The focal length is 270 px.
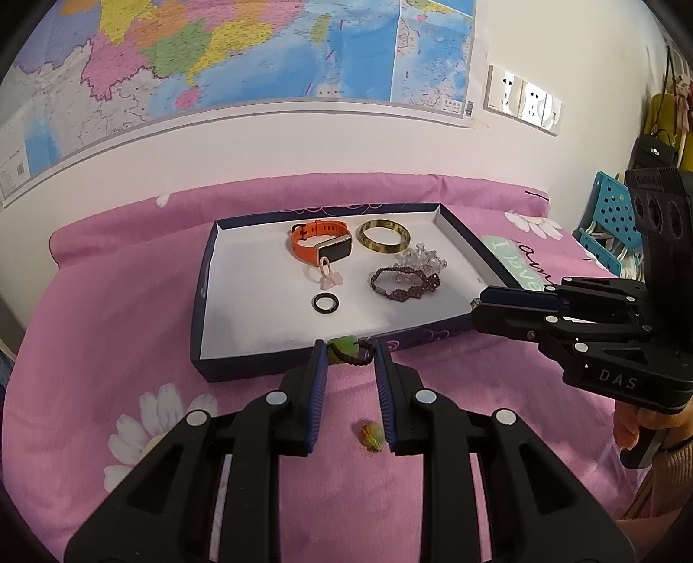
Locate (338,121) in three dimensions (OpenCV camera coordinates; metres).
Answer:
(-0.014, -0.219, 0.323)

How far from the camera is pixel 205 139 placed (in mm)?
285

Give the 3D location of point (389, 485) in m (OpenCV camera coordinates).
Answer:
(0.025, 0.129, 0.128)

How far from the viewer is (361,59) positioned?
26.7cm

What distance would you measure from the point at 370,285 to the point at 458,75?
362 millimetres

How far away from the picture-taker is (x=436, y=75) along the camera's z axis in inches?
11.75

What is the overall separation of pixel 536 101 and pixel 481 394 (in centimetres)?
54.3

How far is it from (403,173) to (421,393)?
39.0cm

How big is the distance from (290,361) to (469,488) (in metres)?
0.149

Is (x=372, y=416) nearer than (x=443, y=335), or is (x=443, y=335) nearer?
(x=372, y=416)

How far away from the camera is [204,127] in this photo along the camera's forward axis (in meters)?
0.273

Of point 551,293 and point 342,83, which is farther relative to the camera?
point 342,83

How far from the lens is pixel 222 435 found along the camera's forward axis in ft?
0.210

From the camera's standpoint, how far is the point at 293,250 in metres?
0.277

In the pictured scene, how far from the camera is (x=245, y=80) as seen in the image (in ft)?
0.817

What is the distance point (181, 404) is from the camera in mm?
151

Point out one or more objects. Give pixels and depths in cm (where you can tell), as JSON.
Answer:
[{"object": "pink charm ring", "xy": [327, 274]}, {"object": "orange-strapped smart band", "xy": [322, 244]}, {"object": "white floor", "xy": [249, 303], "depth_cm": 22.8}, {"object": "pink floral bedspread", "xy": [108, 329]}, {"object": "green leaf-shaped stone", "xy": [349, 350], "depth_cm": 12.2}, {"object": "purple beaded bracelet", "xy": [405, 283]}]

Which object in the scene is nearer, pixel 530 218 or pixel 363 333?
pixel 363 333
